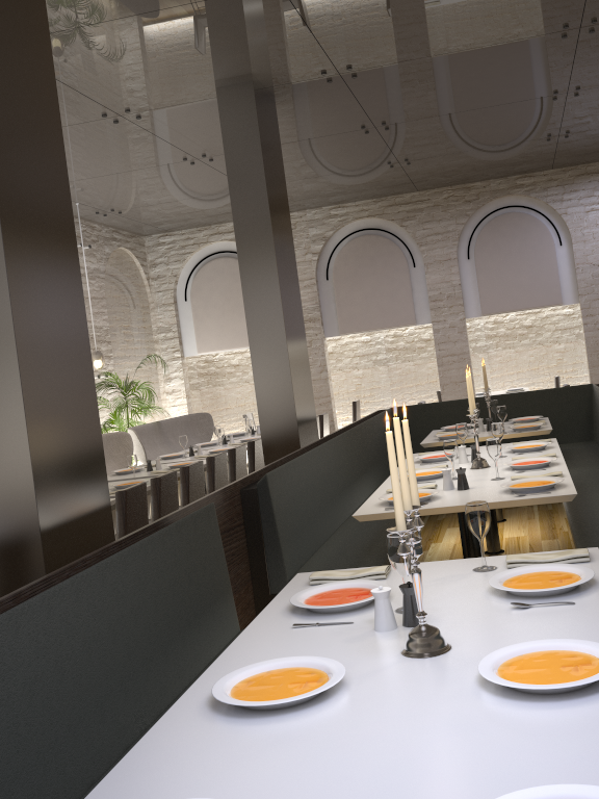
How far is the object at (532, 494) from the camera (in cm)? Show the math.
Opposite edges: (514, 495), (550, 491)
Physical size ≈ 17.8 cm
Size in the image = √((550 − 514)² + (495 − 491)²) = 36 px
Focal length ≈ 920 px
Distance from the camera = focal length × physical size ÷ size in the image = 920 × 17.8 ÷ 36 = 454.9 cm
